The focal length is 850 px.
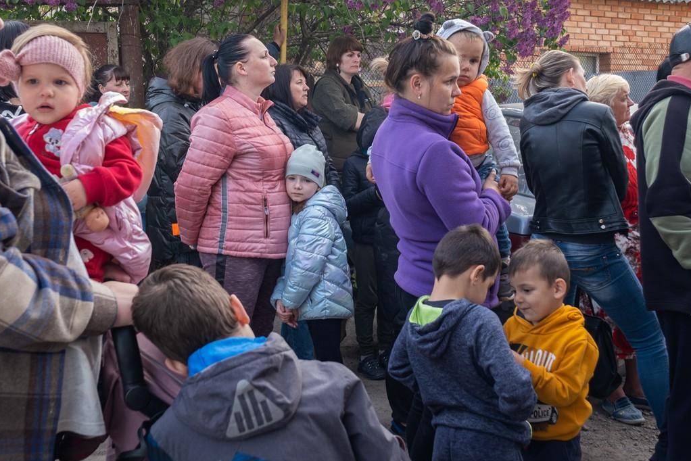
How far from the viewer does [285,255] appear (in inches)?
172

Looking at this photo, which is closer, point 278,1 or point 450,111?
point 450,111

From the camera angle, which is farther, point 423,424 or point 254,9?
point 254,9

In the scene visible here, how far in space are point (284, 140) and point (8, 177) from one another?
9.25ft

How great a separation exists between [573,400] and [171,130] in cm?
276

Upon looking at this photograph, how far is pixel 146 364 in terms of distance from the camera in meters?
2.11

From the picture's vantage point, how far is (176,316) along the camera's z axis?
1.97 m

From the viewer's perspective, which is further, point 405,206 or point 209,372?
point 405,206

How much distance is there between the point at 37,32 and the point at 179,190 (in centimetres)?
186

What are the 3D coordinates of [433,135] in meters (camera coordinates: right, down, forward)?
(0.35, -0.38, 3.35)

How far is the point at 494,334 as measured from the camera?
2813 millimetres

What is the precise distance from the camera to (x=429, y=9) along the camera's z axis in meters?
6.19

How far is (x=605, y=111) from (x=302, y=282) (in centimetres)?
170

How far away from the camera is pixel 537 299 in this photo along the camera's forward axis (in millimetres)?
3219

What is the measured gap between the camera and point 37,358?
1650 mm

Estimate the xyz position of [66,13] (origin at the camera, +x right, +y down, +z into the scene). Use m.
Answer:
(-1.90, -1.48, 5.64)

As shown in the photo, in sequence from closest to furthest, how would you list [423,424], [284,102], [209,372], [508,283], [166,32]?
[209,372], [423,424], [508,283], [284,102], [166,32]

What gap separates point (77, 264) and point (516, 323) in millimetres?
1983

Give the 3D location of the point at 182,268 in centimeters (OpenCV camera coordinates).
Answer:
(-41, 9, 212)

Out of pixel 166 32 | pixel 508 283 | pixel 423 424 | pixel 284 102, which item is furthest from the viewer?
pixel 166 32

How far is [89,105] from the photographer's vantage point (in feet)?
8.14

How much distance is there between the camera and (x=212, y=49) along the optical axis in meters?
4.84

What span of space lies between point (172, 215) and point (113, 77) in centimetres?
108
